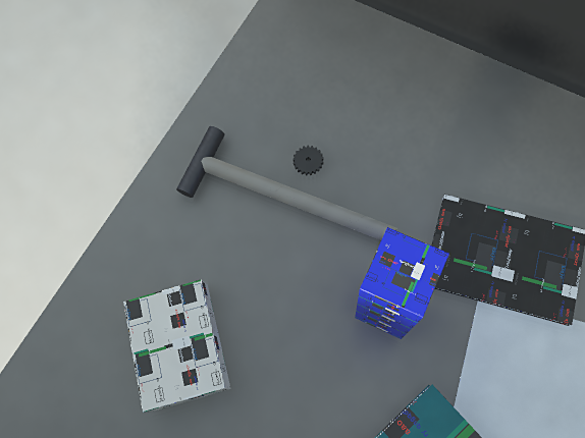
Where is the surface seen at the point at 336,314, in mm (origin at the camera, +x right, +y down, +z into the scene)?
(61, 132, 779)

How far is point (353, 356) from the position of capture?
2.494 feet

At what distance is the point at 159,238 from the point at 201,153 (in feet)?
0.462

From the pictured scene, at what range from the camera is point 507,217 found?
788 mm

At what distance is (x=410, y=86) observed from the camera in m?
0.877

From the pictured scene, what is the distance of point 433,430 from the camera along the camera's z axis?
695 mm

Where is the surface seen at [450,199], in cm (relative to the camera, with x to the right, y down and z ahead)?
(22.7, -2.9, 80.3)

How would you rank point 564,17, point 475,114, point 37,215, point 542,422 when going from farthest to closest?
point 37,215, point 475,114, point 564,17, point 542,422

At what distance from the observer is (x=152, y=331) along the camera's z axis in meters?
0.753

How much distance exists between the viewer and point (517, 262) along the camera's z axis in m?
0.768

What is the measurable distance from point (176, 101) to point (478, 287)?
123.7cm

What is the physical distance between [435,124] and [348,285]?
283mm

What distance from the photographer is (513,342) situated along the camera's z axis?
29.39 inches

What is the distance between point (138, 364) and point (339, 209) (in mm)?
342

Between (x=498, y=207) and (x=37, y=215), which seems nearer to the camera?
(x=498, y=207)

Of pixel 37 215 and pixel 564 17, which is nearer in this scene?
pixel 564 17

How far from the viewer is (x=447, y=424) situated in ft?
2.281
